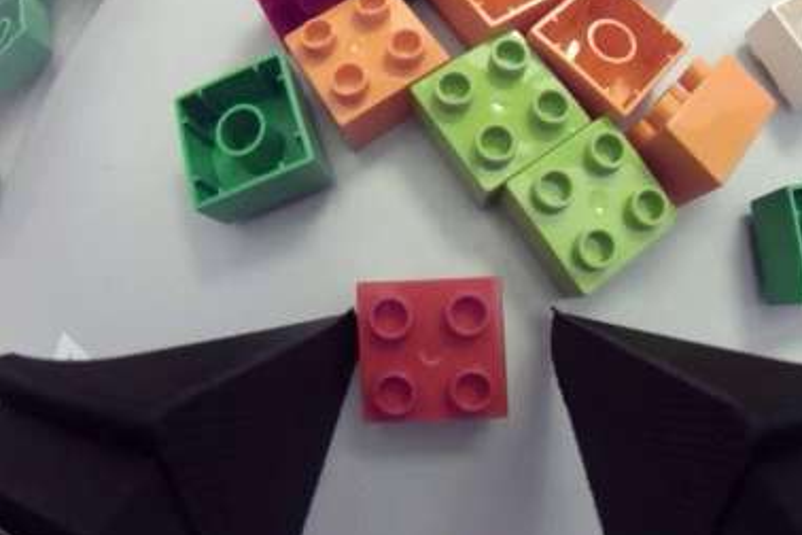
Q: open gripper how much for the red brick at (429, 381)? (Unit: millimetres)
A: 31
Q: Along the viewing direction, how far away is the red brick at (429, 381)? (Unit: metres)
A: 0.097
